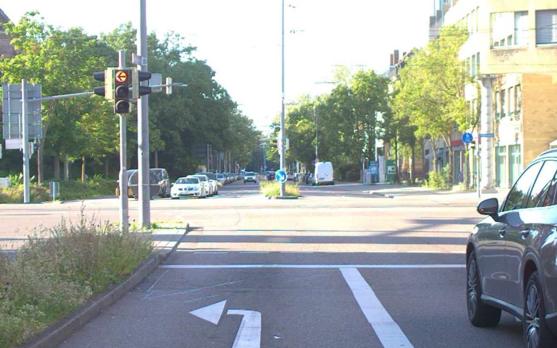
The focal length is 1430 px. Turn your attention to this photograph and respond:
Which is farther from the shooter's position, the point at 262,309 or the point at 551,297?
the point at 262,309

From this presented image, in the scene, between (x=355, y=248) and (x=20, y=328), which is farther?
(x=355, y=248)

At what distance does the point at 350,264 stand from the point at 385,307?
19.6ft

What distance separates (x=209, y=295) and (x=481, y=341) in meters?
4.74

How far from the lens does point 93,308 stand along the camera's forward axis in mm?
13653

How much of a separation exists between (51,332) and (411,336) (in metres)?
3.27

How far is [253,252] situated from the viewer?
23436 mm

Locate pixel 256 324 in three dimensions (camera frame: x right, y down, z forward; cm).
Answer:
(-21, 142, 1354)

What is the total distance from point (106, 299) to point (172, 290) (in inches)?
88.7

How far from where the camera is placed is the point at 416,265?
69.1 ft

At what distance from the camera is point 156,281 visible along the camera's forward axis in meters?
18.3

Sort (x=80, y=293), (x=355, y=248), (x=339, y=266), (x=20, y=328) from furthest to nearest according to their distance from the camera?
(x=355, y=248)
(x=339, y=266)
(x=80, y=293)
(x=20, y=328)

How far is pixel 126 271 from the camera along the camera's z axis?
1720cm

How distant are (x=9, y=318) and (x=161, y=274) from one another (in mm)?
8314

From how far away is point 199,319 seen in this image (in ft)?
46.1

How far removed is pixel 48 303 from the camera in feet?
42.2

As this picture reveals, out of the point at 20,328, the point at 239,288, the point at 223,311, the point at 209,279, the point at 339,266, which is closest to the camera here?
the point at 20,328

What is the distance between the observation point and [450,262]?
71.0 ft

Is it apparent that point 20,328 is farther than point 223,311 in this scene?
No

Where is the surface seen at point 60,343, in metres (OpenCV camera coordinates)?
(-1.73, 1.34, 11.30)

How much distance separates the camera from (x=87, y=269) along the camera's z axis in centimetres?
1523

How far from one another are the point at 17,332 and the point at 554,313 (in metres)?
4.06

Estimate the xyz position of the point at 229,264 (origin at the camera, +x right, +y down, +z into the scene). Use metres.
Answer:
(-0.74, 1.34, 21.40)
